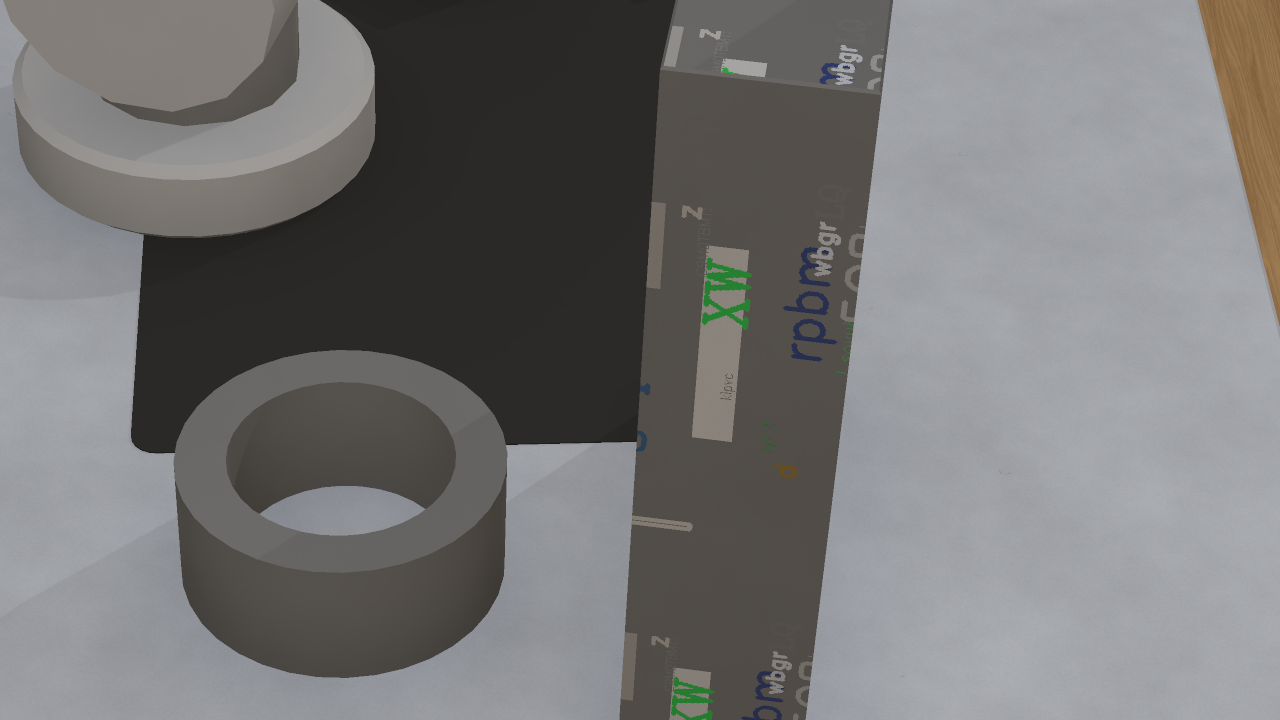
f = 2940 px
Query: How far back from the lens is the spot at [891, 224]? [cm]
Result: 116.5
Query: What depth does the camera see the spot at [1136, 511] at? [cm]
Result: 104.3
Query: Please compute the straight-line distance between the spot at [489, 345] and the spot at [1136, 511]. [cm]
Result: 24.5
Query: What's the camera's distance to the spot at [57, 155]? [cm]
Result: 112.7
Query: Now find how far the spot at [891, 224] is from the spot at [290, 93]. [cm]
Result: 24.3
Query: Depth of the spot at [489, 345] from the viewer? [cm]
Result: 109.6
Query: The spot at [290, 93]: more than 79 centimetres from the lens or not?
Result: yes
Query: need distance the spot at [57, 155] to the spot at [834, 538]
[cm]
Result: 33.9
